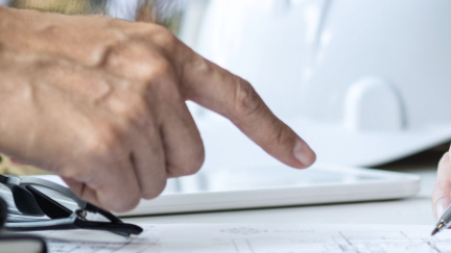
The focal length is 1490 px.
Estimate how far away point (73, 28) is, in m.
0.714
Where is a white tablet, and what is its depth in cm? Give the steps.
Position in the image: (276, 188)
Edges: (123, 213), (418, 180)
Apparent size = √((418 - 123)² + (213 - 180)²) = 297 px
Real size ≈ 18.1 cm
Distance from the camera = focal length × real size / apparent size = 1490 × 18.1 / 297 = 90.8 cm
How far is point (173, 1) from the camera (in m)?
1.330
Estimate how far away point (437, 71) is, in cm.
116.6
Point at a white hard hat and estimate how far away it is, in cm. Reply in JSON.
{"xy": [359, 27], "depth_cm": 115.1}
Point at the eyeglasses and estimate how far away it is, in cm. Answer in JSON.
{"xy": [36, 202], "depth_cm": 76.9}
